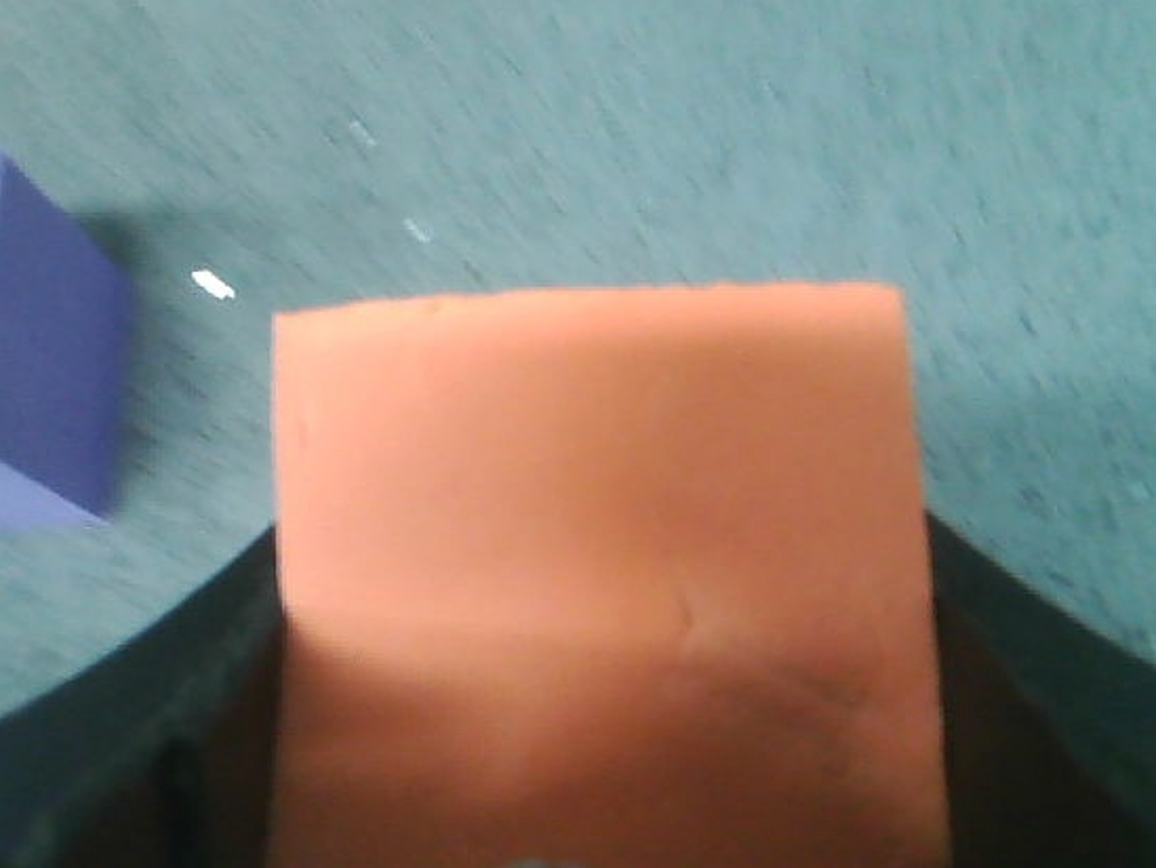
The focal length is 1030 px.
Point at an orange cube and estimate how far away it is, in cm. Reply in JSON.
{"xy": [592, 557], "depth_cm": 8.7}
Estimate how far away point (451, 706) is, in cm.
8.6
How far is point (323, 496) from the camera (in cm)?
8.9
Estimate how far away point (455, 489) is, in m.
0.088
